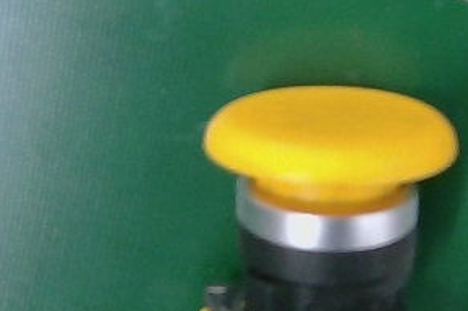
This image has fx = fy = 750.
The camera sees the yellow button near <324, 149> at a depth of 117 mm.
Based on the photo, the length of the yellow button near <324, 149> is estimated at 42 mm.
